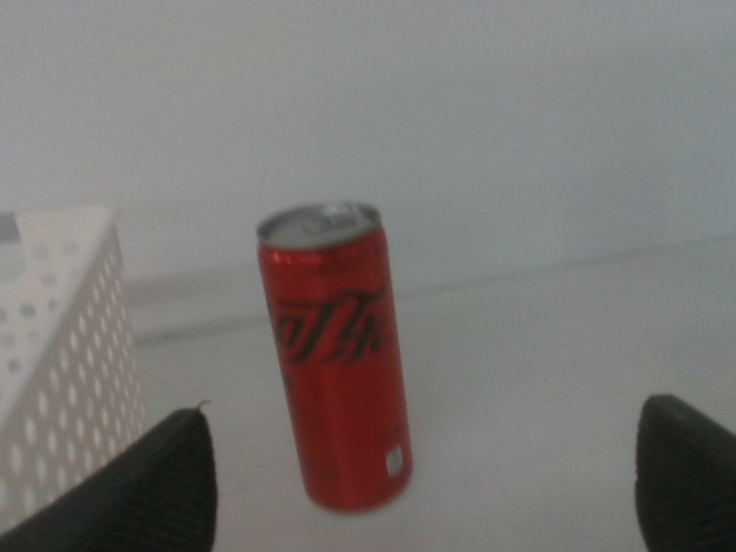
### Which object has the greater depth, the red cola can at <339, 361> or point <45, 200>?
Point <45, 200> is the more distant one.

